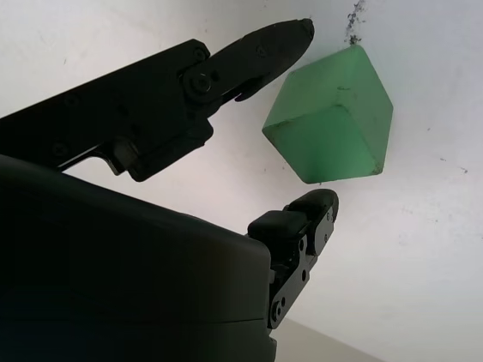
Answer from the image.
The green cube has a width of 7 centimetres.
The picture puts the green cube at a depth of 15 centimetres.
